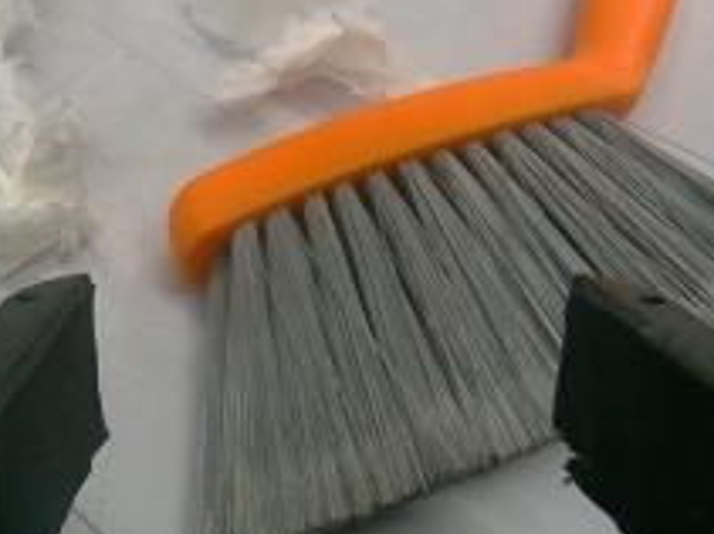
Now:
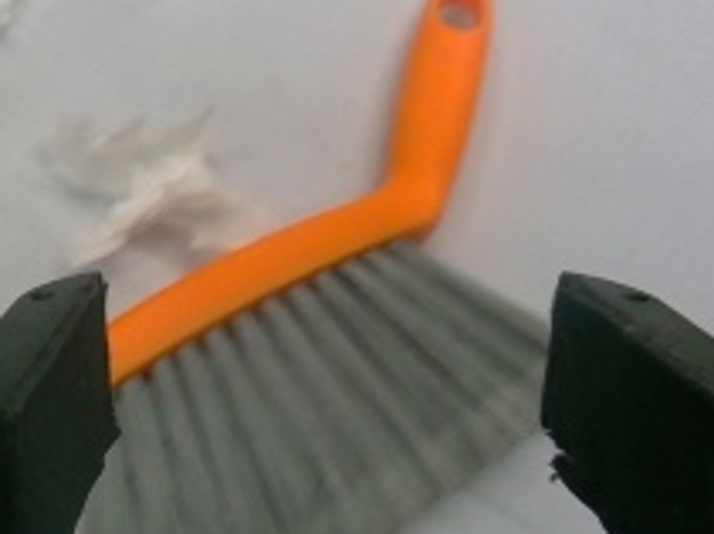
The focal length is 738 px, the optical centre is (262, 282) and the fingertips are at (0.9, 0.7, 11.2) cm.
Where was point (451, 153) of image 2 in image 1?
[654, 33]
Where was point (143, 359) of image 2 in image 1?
[277, 197]
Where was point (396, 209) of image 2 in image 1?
[592, 80]
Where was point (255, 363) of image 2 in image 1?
[425, 215]
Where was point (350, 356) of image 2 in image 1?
[539, 222]
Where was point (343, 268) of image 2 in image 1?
[531, 132]
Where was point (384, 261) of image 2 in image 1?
[578, 133]
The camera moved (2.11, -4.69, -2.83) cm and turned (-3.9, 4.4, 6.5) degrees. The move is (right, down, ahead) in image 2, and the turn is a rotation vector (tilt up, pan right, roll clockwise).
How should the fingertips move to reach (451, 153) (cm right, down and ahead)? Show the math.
Match in image 1: (654, 33)
Lens distortion: small
With the camera's turn undone = (654, 33) rotated by (3.9, -4.4, -6.5) degrees = (561, -54)
Parallax in y = -54 - 153 = -207 px
Pixels from centre = -54 - 282 = -336 px
Depth = (focal length * move down - pixels from centre * move ahead) / parallax = (738 * (-4.69) - (-336) * (-2.83)) / (-207) = (-3461.22 - 950.88) / (-207) = -4412.1 / (-207) = 21.3 cm
Right of the camera = (x - centre x) * depth / focal length = (451 - 262) * 21.3 / 738 = 5.5 cm
Down from the camera = (y - centre y) * depth / focal length = (153 - 282) * 21.3 / 738 = -3.7 cm
Offset = (right, down, depth) - fingertips = (5.5, -3.7, 21.3) - (0.9, 0.7, 11.2) = (4.6, -4.4, 10.1) cm
Would closing now pinch that exact spot? no
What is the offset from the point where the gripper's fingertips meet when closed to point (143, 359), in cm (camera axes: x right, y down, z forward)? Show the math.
Match in image 1: (277, 197)
Lens distortion: small
With the camera's turn undone = (277, 197) rotated by (3.9, -4.4, -6.5) degrees = (208, 148)
Parallax in y = 148 - 359 = -211 px
Pixels from centre = 148 - 282 = -134 px
Depth = (focal length * move down - pixels from centre * move ahead) / parallax = (738 * (-4.69) - (-134) * (-2.83)) / (-211) = (-3461.22 - 379.22) / (-211) = -3840.44 / (-211) = 18.2 cm
Right of the camera = (x - centre x) * depth / focal length = (143 - 262) * 18.2 / 738 = -2.9 cm
Down from the camera = (y - centre y) * depth / focal length = (359 - 282) * 18.2 / 738 = 1.9 cm
Offset = (right, down, depth) - fingertips = (-2.9, 1.9, 18.2) - (0.9, 0.7, 11.2) = (-3.8, 1.2, 7.0) cm
Would closing now pinch that exact spot? no
